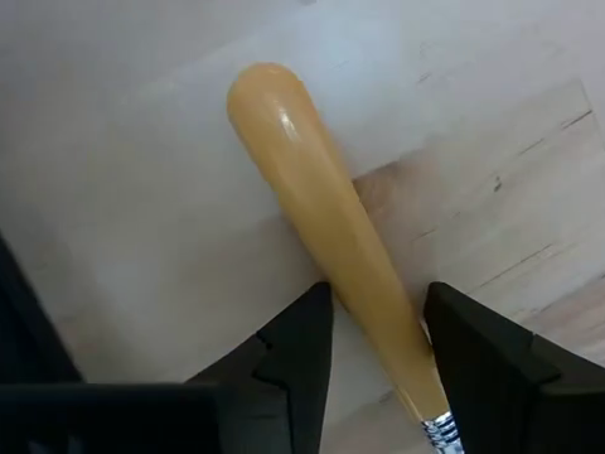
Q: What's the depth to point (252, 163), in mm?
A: Approximately 97 millimeters.
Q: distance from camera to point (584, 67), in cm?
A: Approximately 8.8 centimeters.
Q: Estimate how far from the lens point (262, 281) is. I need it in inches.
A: Approximately 4.0 inches.
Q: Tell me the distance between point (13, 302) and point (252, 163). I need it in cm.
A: Approximately 6.8 centimeters.
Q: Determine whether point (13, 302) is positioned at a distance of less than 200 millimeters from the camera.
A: Yes.
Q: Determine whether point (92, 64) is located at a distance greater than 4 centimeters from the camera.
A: Yes.
